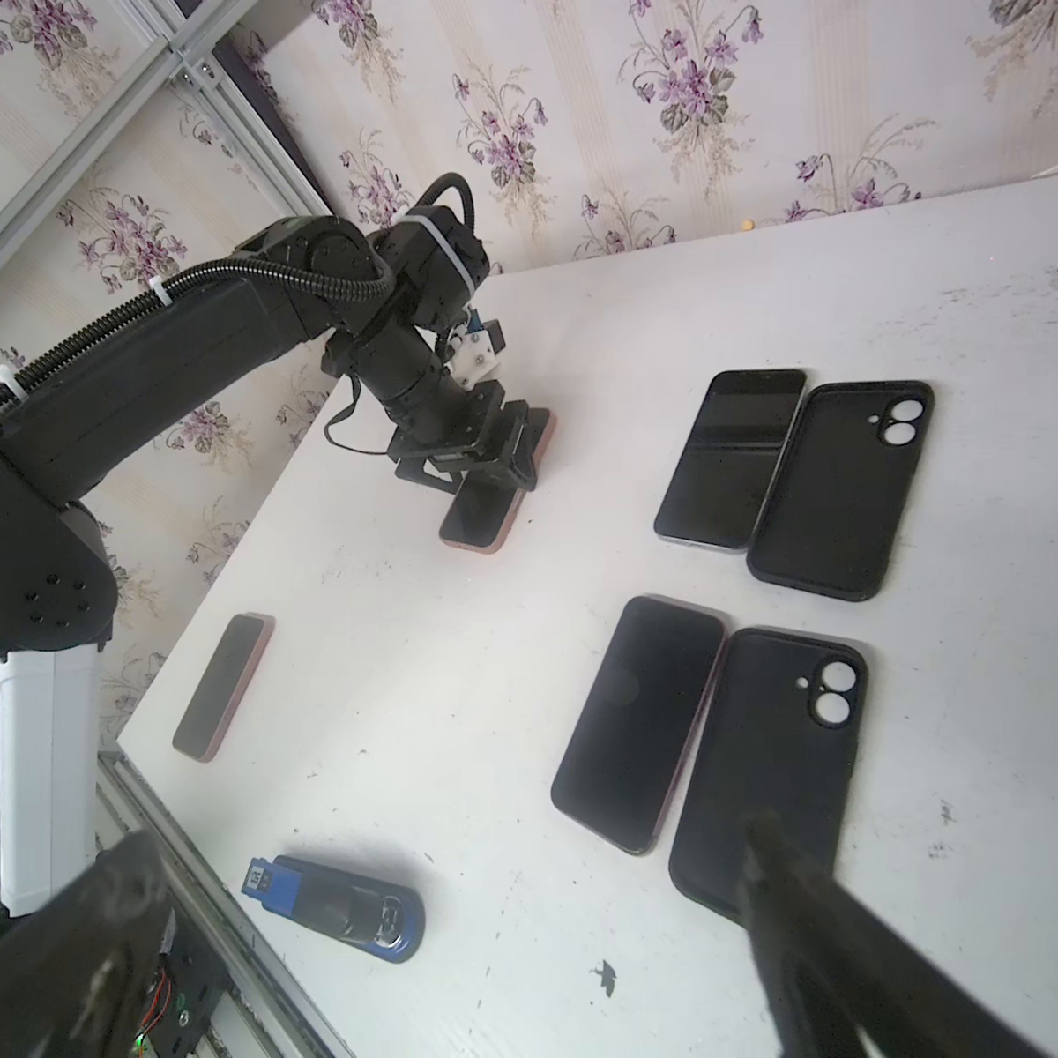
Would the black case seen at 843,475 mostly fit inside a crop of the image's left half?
no
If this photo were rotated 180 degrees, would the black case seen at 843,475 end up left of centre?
yes
